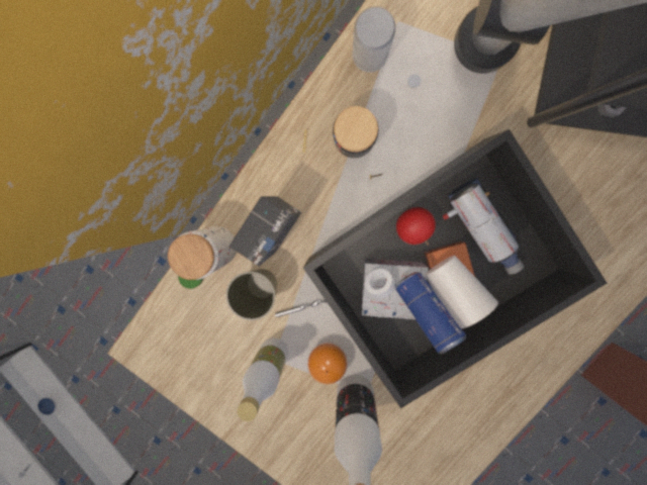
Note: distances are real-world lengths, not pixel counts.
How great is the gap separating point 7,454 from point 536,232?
6.500 ft

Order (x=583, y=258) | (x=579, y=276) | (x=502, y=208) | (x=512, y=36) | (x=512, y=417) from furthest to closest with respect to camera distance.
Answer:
(x=512, y=417) > (x=502, y=208) > (x=579, y=276) > (x=583, y=258) > (x=512, y=36)

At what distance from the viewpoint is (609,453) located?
1766mm

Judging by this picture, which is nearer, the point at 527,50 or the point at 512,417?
the point at 527,50

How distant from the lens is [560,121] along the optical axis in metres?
0.732

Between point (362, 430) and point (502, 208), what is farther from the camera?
point (502, 208)

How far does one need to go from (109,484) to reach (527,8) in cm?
236.2

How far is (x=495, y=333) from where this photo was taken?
70.5cm

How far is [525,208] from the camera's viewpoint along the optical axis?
0.746 meters

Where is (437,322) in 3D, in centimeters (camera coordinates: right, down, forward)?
(18.3, 12.9, 65.1)

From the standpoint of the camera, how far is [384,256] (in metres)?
0.791

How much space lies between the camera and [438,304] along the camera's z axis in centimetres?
66.4

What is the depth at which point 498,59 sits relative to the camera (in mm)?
708

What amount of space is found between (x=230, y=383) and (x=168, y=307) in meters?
0.204

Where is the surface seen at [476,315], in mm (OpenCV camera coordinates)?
(250, 120, 660)

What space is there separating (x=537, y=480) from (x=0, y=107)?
2247mm

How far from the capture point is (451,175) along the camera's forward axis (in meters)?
0.653
